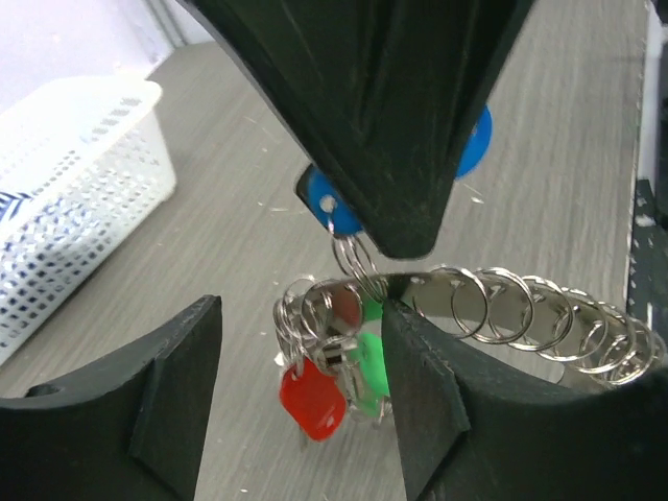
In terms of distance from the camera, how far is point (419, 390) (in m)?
0.10

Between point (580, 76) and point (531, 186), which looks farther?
point (580, 76)

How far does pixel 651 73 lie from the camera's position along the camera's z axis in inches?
14.76

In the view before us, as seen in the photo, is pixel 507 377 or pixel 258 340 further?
pixel 258 340

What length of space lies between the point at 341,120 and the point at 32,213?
348 mm

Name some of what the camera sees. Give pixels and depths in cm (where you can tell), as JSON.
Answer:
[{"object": "green-headed key", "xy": [372, 360], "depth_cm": 15.9}, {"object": "keyring", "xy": [513, 306]}, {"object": "red-headed key", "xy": [311, 402]}, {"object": "blue-headed key", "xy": [329, 204], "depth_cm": 10.6}]

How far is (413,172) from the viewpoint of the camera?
0.10 m

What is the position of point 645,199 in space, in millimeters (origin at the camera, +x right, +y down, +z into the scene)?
(199, -32, 299)

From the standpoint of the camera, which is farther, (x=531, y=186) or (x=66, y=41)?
(x=66, y=41)

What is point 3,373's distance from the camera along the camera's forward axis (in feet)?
1.25

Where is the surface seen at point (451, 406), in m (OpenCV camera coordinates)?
(0.020, 0.027, 0.078)

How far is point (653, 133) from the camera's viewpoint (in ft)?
1.10

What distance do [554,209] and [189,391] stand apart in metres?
0.29

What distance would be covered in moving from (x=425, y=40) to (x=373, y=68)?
0.01 m

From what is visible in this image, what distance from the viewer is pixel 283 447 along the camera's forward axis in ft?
0.87

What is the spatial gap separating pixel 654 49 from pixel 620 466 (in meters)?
0.47

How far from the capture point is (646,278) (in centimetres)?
26.5

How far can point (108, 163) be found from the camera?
389mm
